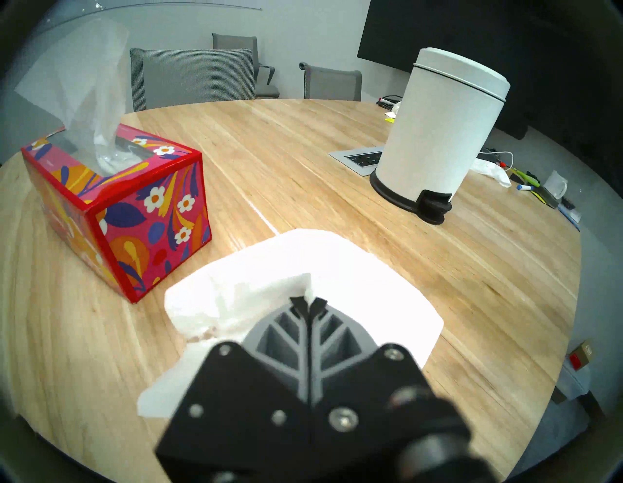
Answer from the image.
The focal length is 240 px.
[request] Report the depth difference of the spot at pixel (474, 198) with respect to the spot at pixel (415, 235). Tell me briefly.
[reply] The spot at pixel (474, 198) is farther by 17.5 cm.
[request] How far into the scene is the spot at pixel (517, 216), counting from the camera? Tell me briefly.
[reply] Maybe 55.5 cm.
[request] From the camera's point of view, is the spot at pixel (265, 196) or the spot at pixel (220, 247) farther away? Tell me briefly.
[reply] That would be the spot at pixel (265, 196).
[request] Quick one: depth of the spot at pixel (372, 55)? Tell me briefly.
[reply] Looks like 122.4 cm.
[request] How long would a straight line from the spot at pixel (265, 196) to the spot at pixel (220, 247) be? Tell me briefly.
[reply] approx 13.4 cm
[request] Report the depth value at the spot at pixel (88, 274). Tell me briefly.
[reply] Looks like 22.8 cm.
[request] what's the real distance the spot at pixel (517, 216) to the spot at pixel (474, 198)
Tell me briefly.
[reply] Close to 13.7 cm.
